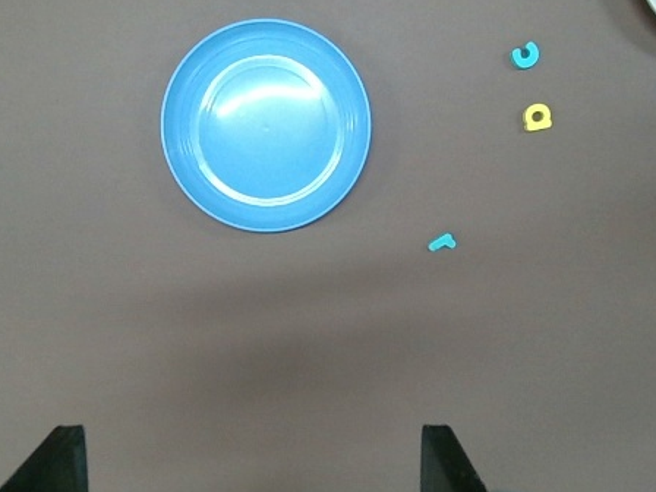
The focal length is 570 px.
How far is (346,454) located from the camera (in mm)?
609

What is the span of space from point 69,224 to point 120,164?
0.264 feet

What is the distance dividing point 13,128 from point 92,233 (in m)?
0.128

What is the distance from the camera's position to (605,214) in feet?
1.917

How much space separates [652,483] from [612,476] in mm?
44

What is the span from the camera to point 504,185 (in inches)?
22.56

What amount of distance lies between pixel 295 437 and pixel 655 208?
434 mm

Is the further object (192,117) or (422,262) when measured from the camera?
(422,262)

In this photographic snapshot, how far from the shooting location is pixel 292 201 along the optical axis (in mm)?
551

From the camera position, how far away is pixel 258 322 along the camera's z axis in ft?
1.901

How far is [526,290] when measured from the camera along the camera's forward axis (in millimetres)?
592

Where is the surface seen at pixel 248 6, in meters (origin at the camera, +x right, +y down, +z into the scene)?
(-0.076, -0.229, 0.528)

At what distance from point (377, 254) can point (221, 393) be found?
0.216 m

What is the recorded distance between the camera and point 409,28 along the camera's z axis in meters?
0.542

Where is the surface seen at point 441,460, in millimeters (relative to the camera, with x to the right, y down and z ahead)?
(26, 49, 133)

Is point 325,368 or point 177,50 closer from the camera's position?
point 177,50

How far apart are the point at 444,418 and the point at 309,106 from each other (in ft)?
1.148

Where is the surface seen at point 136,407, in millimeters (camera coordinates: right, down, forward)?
(-200, 169, 586)

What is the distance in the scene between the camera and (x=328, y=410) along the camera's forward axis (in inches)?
23.61

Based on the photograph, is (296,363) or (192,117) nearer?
(192,117)

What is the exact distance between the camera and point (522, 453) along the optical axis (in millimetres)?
621
